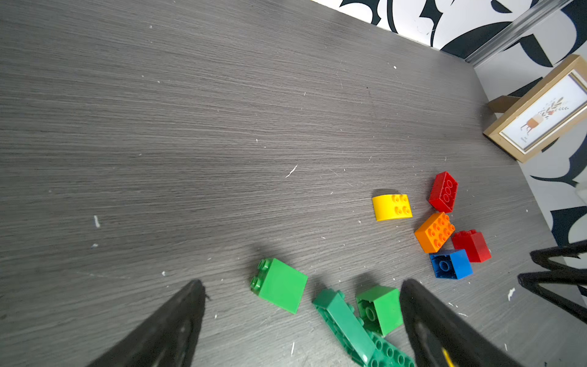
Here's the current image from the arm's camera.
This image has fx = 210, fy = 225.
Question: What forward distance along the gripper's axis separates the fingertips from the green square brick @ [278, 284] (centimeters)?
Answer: 6.0 cm ahead.

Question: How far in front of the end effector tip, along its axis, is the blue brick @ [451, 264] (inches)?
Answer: 5.6 in forward.

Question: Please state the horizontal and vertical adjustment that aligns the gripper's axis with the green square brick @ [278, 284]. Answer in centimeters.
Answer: Move 1.8 cm left and 7.5 cm down.

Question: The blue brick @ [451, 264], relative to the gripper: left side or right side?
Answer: Right, no doubt.

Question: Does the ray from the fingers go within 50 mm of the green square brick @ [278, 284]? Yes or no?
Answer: No.

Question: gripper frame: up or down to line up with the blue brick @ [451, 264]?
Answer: Shift down.

